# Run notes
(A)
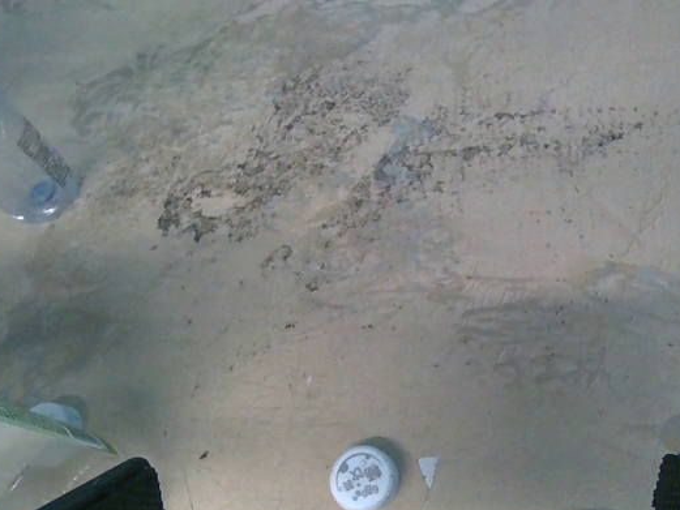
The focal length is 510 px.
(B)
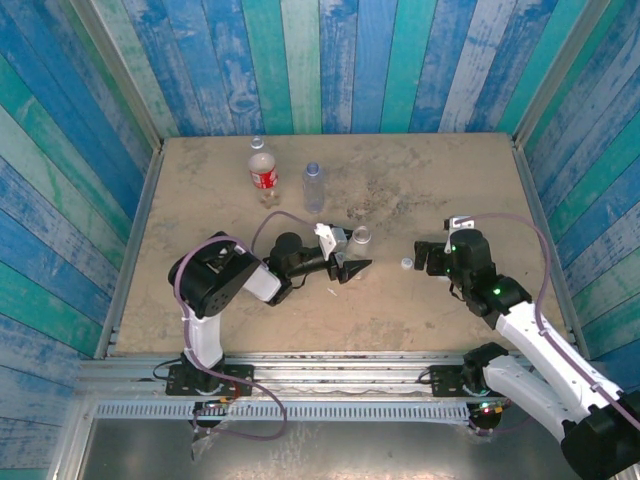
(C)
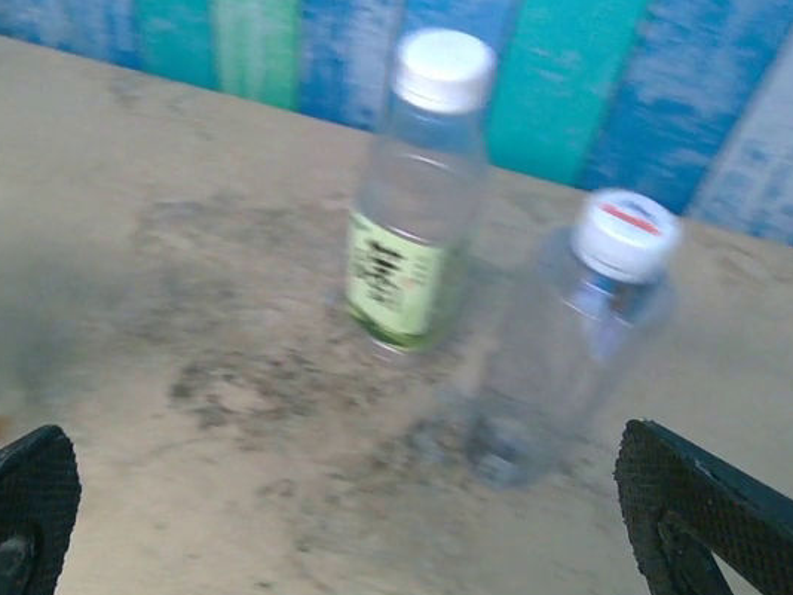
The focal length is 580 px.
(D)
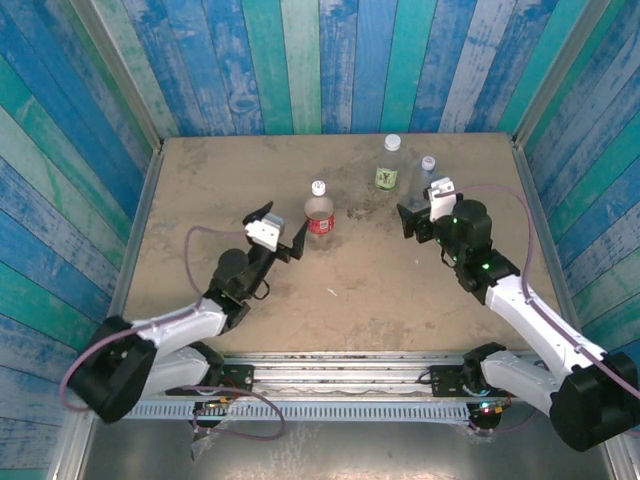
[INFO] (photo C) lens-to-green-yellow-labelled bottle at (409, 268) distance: 30.3 cm
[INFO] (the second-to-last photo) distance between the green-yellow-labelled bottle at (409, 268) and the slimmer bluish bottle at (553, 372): 9.0 cm
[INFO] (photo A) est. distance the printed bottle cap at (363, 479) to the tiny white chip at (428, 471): 3.1 cm
